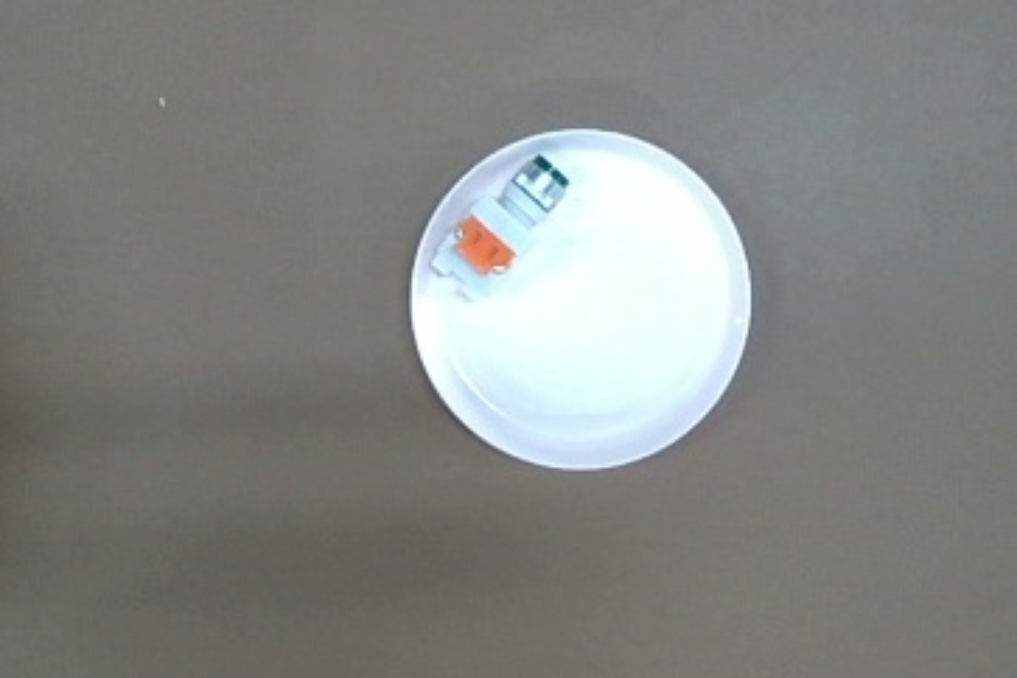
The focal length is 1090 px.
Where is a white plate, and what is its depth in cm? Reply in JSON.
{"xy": [600, 357], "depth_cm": 60.7}
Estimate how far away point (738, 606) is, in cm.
61.8
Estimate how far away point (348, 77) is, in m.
0.599
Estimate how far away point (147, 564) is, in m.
0.623
